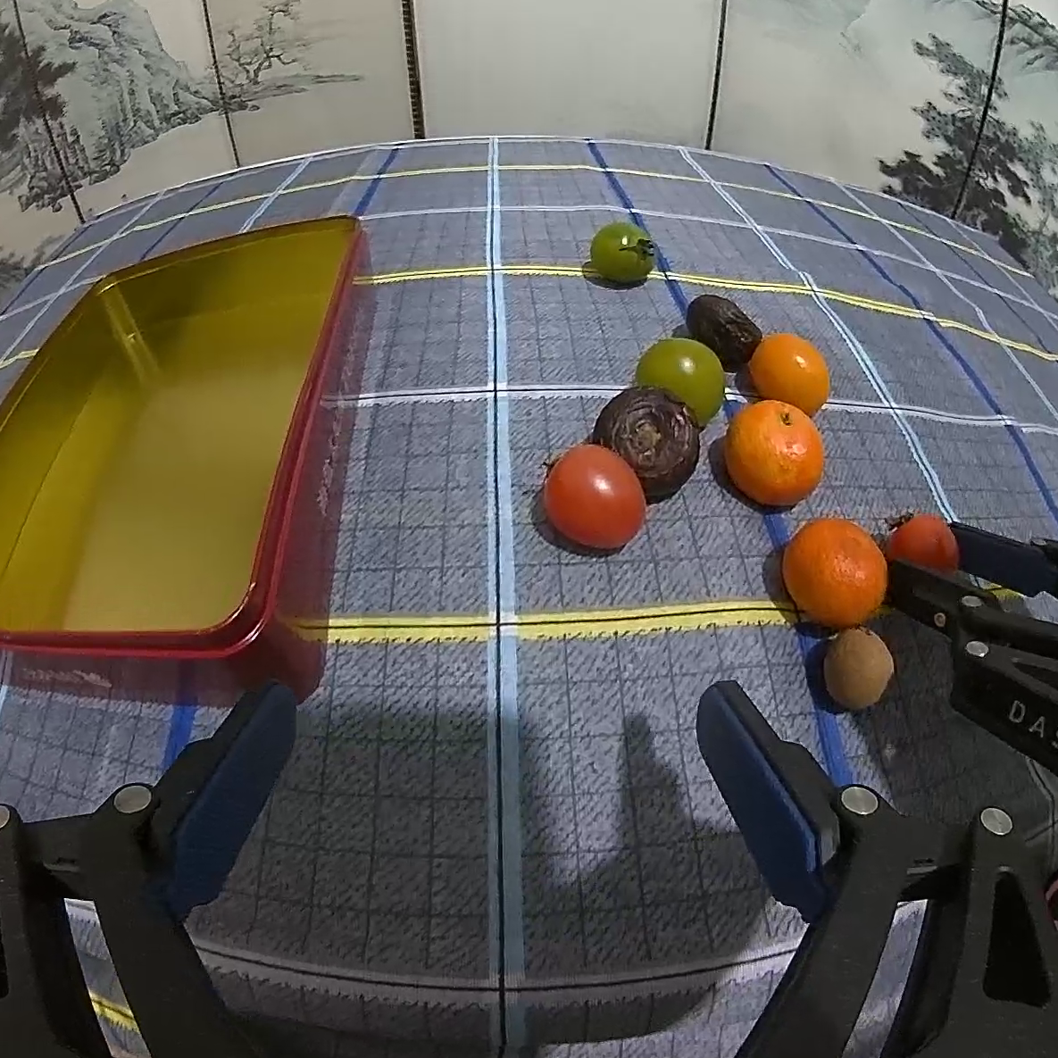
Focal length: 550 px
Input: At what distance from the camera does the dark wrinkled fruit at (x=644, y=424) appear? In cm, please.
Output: It's roughly 18.6 cm from the lens.
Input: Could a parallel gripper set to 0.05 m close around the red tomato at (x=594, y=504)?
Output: yes
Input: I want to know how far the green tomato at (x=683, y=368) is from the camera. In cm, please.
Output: Close to 19.4 cm.
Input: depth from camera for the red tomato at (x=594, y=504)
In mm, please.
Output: Around 166 mm.
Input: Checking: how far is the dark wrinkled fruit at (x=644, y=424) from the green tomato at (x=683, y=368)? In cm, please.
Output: Straight line: 3.2 cm.
